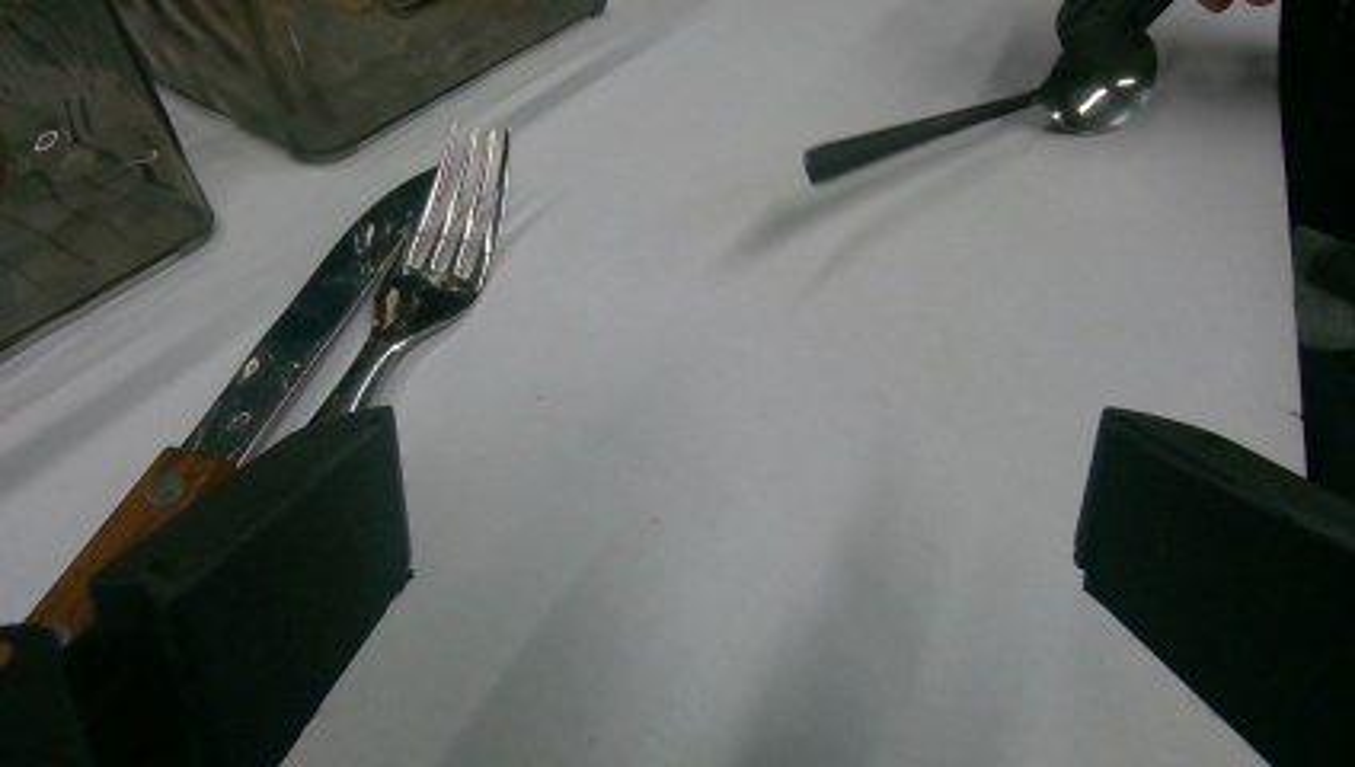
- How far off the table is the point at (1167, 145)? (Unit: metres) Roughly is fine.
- 0.00 meters.
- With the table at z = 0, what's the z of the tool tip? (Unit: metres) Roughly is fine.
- 0.04 meters.
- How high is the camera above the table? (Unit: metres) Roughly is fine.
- 0.13 meters.
